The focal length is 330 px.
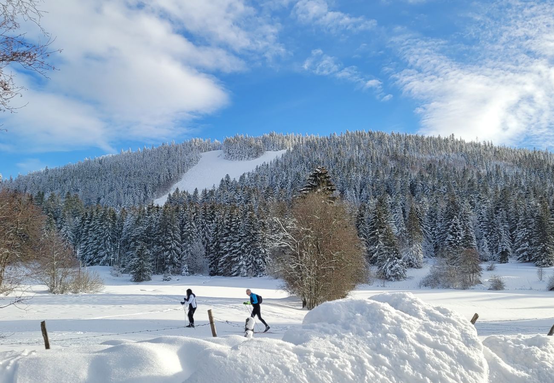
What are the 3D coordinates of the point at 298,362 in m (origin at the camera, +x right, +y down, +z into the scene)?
(0.30, 2.47, 4.80)

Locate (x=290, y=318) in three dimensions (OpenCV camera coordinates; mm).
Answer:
(702, 6670, 17344)

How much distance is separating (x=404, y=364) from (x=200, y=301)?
18.8 meters

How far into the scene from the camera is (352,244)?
966 inches

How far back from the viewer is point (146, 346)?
5480 millimetres

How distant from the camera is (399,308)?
21.1ft

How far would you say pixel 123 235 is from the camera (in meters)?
69.6

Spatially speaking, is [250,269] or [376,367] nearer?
[376,367]

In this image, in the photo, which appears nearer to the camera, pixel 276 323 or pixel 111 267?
pixel 276 323

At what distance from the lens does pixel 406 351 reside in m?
5.27

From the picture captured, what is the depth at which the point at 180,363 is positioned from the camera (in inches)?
211

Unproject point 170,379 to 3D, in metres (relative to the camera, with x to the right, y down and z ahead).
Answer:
(-1.58, 2.80, 4.93)

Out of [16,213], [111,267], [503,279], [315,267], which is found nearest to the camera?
[16,213]

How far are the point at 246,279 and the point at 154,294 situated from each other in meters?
26.4

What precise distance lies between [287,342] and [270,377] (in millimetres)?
850

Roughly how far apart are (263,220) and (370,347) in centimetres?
5175

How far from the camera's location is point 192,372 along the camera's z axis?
4.88 meters

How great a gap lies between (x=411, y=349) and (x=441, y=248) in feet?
211

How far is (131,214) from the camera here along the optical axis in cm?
7006

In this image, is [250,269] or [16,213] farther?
[250,269]

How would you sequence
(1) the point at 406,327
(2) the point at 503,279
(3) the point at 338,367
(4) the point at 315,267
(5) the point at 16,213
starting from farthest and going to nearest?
(2) the point at 503,279 > (4) the point at 315,267 > (5) the point at 16,213 > (1) the point at 406,327 > (3) the point at 338,367

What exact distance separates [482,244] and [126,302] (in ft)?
220

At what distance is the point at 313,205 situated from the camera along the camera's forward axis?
72.9 feet
